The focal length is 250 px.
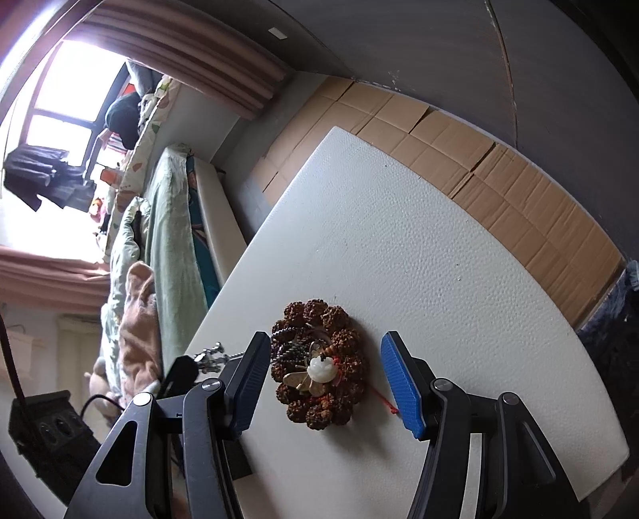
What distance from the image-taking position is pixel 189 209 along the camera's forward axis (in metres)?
0.817

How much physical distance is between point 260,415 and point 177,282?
0.435 meters

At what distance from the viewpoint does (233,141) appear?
1390mm

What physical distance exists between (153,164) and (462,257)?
1.741 m

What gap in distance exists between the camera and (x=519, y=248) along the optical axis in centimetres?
41.6

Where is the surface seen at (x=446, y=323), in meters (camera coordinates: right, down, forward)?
(0.069, 0.027, 0.124)

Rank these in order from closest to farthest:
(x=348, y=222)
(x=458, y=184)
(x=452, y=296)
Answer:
1. (x=452, y=296)
2. (x=348, y=222)
3. (x=458, y=184)

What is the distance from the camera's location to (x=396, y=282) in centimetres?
14.9

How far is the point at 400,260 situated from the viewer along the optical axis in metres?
0.149

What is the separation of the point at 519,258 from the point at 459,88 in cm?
43.1

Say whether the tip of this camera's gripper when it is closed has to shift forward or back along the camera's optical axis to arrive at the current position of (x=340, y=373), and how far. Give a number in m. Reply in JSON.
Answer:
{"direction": "forward", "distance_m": 0.020}

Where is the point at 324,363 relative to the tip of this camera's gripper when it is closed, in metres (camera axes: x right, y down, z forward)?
(0.000, 0.020, 0.021)

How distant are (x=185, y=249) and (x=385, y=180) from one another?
0.644m

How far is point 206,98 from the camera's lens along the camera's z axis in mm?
1082

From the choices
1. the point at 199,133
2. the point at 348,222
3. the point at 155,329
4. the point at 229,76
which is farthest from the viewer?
the point at 199,133

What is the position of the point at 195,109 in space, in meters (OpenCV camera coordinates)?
(-0.781, -1.010, 1.102)

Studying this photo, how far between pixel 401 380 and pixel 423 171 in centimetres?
65.5

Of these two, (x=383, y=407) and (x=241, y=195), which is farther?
(x=241, y=195)

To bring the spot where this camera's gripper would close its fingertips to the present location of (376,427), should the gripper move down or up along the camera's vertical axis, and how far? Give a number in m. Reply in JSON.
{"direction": "down", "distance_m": 0.066}

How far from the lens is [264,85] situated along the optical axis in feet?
3.586

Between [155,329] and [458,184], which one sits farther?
[458,184]

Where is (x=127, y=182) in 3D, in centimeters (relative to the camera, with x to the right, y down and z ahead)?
(-130.2, -62.0, 116.8)

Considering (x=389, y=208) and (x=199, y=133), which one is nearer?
(x=389, y=208)

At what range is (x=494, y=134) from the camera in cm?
45.6

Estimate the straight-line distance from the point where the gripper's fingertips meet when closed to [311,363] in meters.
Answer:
0.035

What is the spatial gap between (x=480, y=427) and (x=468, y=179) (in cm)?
62.4

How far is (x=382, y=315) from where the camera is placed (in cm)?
15.2
